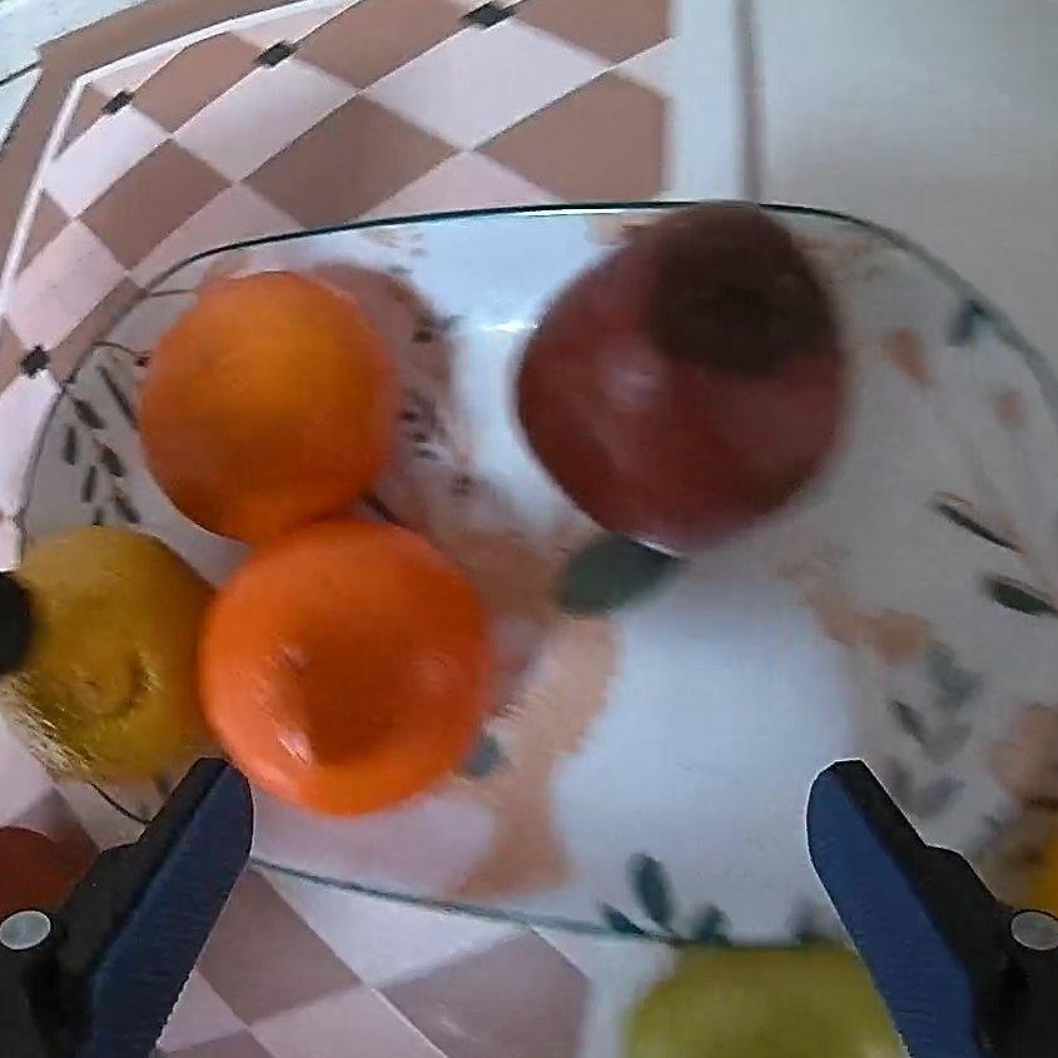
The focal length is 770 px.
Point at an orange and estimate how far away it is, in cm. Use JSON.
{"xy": [347, 647], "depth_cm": 13.7}
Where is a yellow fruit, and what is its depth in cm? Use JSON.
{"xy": [104, 693], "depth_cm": 14.5}
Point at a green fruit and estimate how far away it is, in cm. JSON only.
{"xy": [758, 1054], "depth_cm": 11.9}
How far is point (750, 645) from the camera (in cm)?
16.5
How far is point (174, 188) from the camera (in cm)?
23.4
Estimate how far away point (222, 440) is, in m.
0.151
